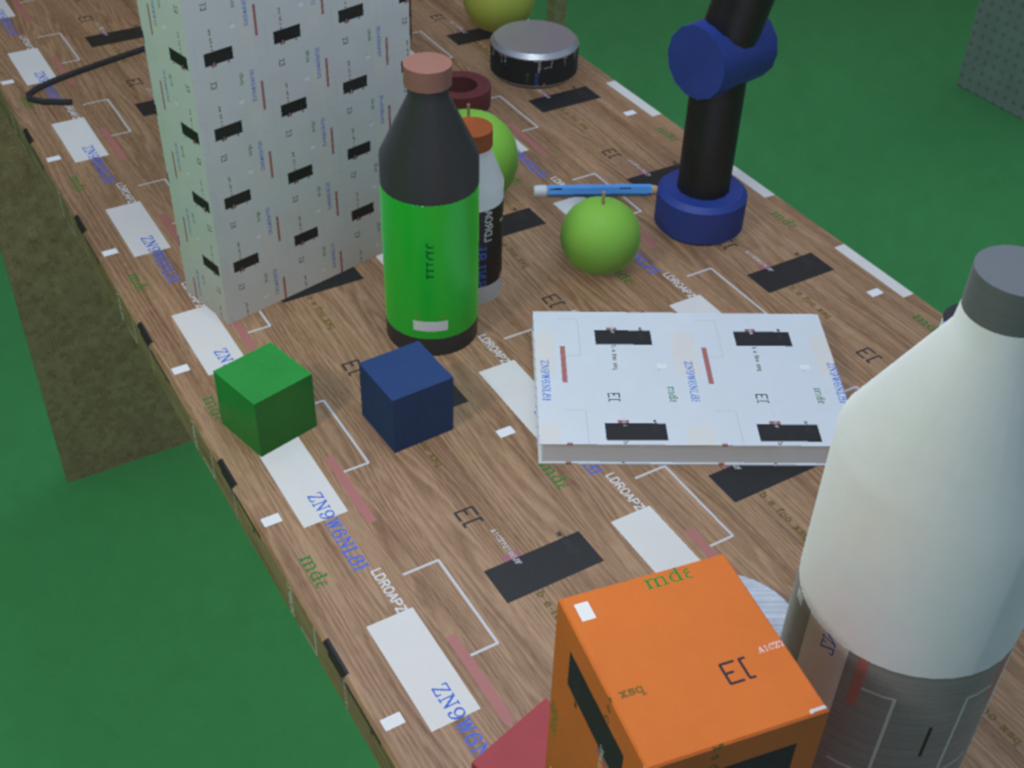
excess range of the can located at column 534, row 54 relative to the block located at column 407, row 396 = 39 centimetres
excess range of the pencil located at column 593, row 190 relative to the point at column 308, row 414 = 23 centimetres
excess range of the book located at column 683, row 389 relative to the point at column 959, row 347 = 40 centimetres
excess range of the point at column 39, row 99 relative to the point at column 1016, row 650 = 44 centimetres
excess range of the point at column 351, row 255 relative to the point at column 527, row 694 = 29 centimetres
